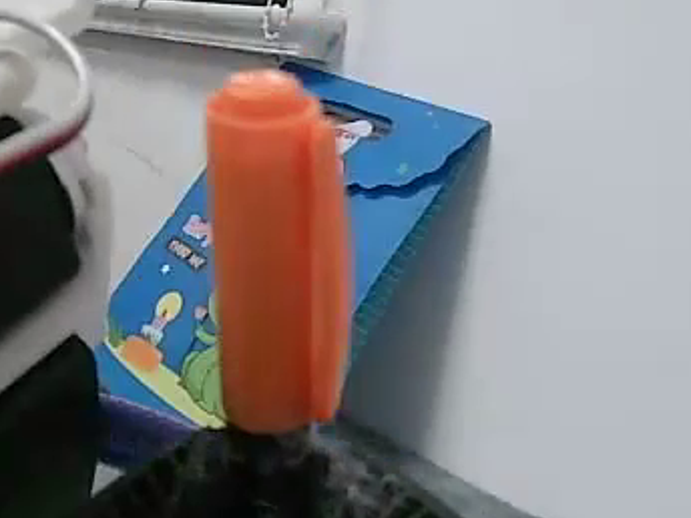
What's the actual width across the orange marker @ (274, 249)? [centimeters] 1.8 centimeters
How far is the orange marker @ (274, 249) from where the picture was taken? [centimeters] 10.7 centimeters
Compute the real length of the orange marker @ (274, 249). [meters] 0.046 meters
